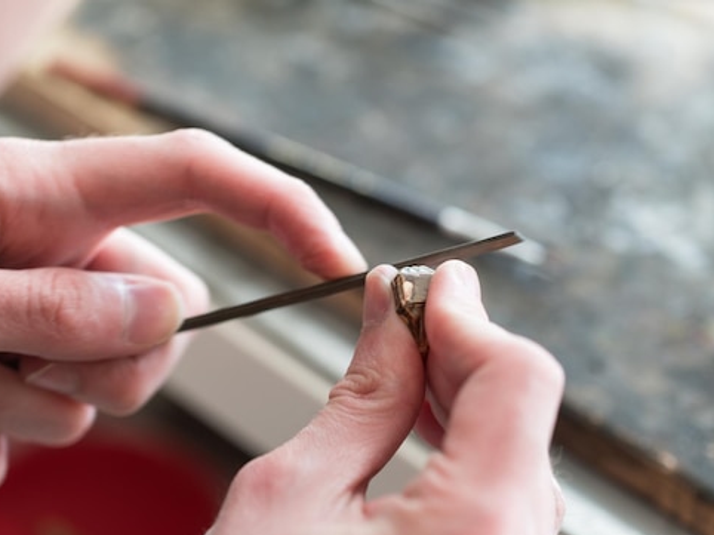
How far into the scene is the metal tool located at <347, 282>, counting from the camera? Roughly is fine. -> ~34 centimeters.
